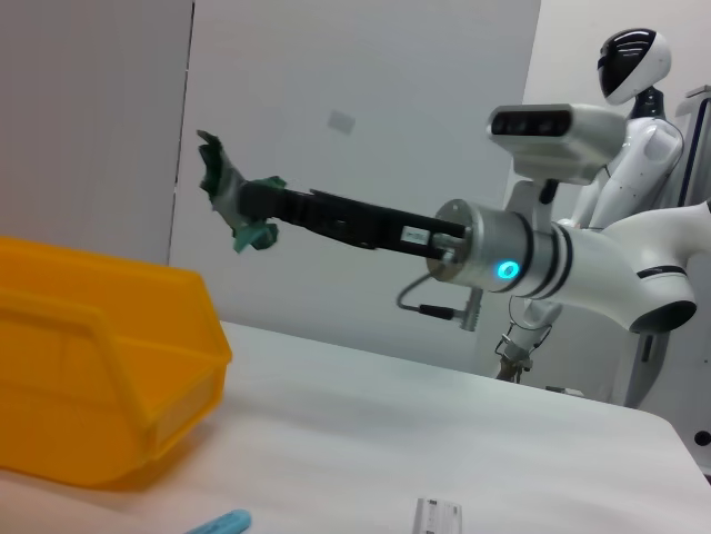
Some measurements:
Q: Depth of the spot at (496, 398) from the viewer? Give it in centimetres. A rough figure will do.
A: approximately 70 centimetres
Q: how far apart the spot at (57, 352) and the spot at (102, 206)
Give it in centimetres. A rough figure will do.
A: approximately 34 centimetres
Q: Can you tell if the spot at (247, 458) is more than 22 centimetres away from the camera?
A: yes
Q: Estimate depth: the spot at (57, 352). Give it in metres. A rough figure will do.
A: approximately 0.40 metres
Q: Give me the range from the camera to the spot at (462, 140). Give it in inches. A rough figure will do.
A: approximately 31 inches
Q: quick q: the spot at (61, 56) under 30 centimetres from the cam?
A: no
